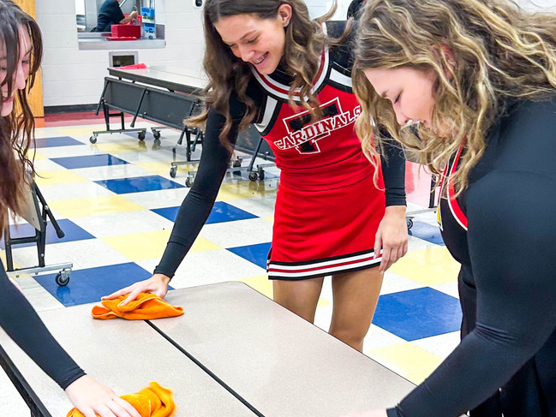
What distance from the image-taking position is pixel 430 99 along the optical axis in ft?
3.72

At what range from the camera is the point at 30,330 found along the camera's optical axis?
4.28ft

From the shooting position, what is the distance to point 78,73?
30.7ft

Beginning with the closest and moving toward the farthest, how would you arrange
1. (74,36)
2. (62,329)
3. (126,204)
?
(62,329), (126,204), (74,36)

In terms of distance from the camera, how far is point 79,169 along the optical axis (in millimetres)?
6389

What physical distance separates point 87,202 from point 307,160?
3644 millimetres

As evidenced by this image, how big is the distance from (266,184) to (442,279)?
2352 millimetres

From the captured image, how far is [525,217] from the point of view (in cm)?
101

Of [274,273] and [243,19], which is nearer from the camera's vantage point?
[243,19]

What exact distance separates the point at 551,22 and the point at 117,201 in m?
4.52

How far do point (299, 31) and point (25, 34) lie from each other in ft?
2.35

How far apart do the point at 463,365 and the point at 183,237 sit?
93cm

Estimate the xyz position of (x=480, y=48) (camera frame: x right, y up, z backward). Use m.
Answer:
(0.28, 0.22, -1.08)

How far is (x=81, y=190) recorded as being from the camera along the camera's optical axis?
571 cm

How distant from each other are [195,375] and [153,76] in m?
5.71

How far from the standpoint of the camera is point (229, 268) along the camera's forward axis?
410 cm

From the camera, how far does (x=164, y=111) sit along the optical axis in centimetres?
670

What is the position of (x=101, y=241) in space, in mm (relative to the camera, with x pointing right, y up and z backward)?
(-1045, -198, -4521)

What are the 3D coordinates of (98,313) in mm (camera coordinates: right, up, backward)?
(-405, -238, -1722)

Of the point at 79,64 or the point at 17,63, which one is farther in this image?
the point at 79,64

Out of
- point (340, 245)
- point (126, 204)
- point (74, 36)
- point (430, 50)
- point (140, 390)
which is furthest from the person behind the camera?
point (74, 36)

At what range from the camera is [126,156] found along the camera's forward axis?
7.03m
